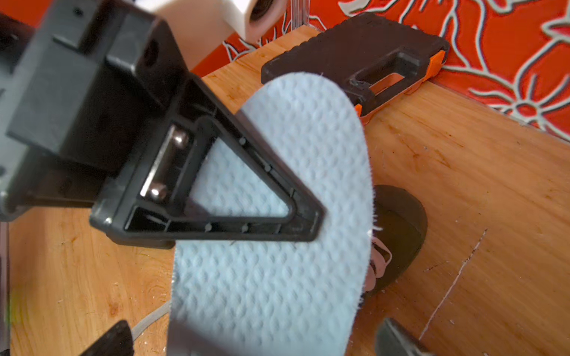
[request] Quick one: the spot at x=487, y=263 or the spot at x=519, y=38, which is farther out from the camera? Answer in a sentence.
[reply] The farther one is the spot at x=519, y=38.
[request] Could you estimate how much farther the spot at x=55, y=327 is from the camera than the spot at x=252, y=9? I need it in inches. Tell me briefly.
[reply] 5in behind.
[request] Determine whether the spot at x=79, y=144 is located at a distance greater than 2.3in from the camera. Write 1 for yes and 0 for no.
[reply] 1
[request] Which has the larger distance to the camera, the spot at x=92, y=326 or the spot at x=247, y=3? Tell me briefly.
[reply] Farther: the spot at x=92, y=326
